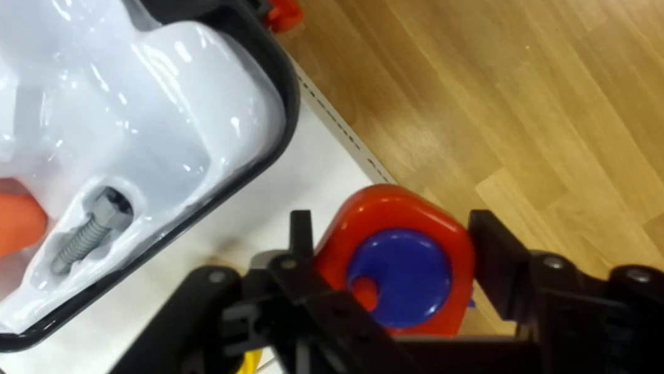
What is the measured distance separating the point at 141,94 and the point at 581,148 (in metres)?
0.301

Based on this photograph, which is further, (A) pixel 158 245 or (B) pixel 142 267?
(B) pixel 142 267

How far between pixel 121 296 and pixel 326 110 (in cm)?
17.0

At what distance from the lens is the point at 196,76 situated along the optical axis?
0.580ft

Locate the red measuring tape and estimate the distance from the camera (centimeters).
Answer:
[400,263], 15.6 centimeters

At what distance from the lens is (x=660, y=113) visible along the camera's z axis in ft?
1.085

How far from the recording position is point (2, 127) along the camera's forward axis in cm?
20.9

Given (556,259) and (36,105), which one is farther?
(36,105)

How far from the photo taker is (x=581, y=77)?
327mm

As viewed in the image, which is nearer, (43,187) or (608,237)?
(43,187)

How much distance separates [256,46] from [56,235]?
0.128m

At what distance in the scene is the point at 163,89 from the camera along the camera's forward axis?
7.06 inches

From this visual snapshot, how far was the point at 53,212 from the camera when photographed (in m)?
0.239

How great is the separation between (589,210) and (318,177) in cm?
23.1

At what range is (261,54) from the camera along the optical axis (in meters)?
0.195

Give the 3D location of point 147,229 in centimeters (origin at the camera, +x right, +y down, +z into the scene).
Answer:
(-8.4, 1.9, 20.5)

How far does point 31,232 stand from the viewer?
234 mm

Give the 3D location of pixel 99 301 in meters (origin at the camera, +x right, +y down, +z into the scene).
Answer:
(-0.141, 0.070, 0.271)
